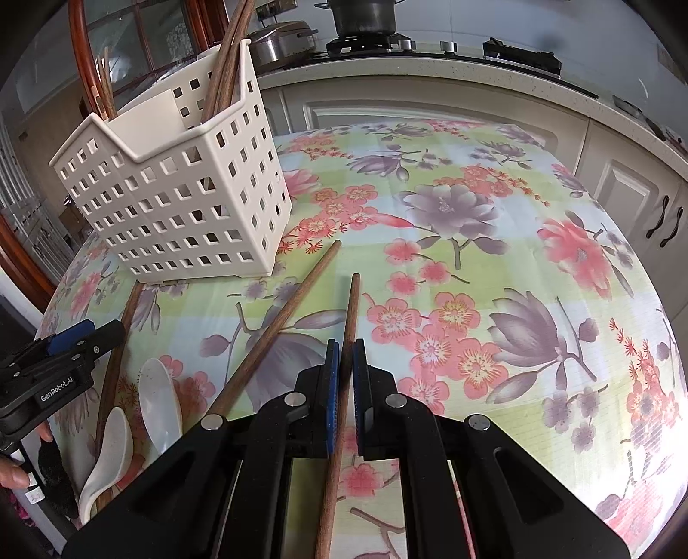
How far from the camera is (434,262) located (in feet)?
0.536

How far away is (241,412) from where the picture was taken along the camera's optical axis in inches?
4.72

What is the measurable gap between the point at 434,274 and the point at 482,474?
12.6 centimetres

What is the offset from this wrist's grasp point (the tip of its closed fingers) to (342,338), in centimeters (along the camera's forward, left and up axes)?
(1.1, 0.3, 0.7)

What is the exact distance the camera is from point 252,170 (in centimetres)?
14.1

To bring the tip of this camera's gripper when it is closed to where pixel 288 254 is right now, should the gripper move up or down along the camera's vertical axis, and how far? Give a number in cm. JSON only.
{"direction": "up", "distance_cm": 5.8}

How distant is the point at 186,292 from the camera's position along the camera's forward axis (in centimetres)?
18.0

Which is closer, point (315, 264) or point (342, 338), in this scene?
point (342, 338)

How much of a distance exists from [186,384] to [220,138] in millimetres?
140

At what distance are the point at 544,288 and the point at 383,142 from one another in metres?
0.248

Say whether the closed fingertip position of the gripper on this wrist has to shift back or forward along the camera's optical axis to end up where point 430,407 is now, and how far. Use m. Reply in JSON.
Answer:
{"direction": "back", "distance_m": 0.019}

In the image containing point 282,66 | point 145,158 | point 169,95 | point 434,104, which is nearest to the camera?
point 145,158

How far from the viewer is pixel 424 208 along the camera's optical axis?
0.656ft

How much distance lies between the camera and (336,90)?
0.511 m

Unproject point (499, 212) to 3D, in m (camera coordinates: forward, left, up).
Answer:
(0.186, -0.126, 0.059)

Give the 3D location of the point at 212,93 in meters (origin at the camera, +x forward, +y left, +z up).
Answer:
(0.115, 0.081, 0.116)

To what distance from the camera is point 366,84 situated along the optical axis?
0.470 m

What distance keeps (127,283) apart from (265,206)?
185 mm

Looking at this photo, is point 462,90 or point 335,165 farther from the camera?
point 462,90

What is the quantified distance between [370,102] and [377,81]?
6.3 cm

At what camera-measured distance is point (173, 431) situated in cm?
10.3

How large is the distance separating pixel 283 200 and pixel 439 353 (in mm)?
153

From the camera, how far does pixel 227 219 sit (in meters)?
0.133

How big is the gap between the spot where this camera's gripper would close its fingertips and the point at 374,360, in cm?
1.4

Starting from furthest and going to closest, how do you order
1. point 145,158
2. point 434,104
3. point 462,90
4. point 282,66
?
point 282,66 > point 434,104 > point 462,90 > point 145,158

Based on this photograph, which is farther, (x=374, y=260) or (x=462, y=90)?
(x=462, y=90)

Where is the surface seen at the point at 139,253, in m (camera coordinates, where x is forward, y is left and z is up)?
(0.158, 0.159, 0.023)
